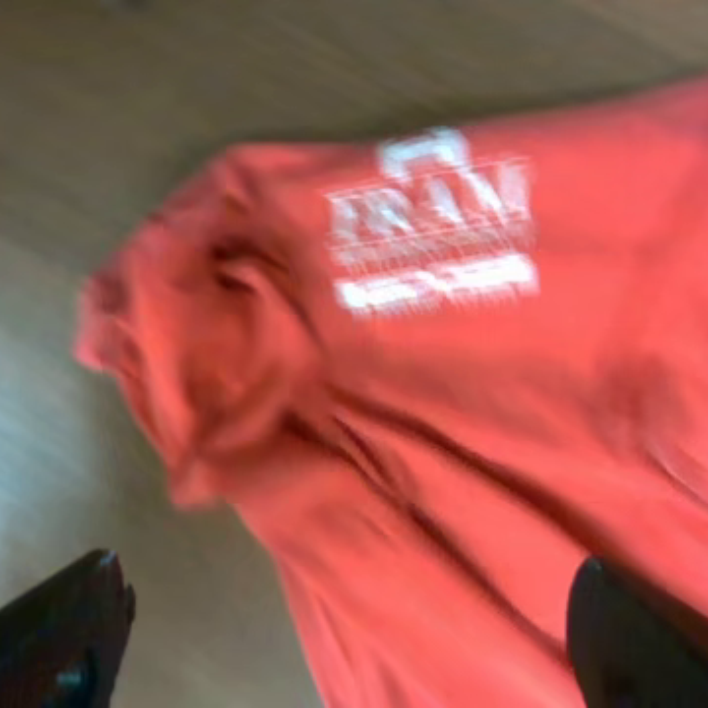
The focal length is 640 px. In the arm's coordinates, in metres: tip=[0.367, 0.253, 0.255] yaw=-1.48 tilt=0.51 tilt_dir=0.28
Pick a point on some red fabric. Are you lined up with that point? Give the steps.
Red fabric: at (634, 402)
Spot straight below the gripper: (398, 449)
Offset right in the image ≈ 0.126 m
Offset up in the image ≈ 0.026 m
Image right, in the arm's axes = (cos(yaw), sin(yaw)) = (cos(-1.48), sin(-1.48)) = (0.091, -0.996)
Image up, in the arm's axes = (-sin(yaw), cos(yaw)) = (0.996, 0.091)
Move = offset right · image right + offset up · image up = 0.126 · (0.091, -0.996) + 0.026 · (0.996, 0.091) = (0.037, -0.123) m
New position = tip + move = (0.367, 0.253) + (0.037, -0.123) = (0.404, 0.130) m
Distance to move = √(0.037² + (-0.123)²) = 0.128 m
Lined up (within 0.02 m)? 0.128 ≥ 0.02, so no
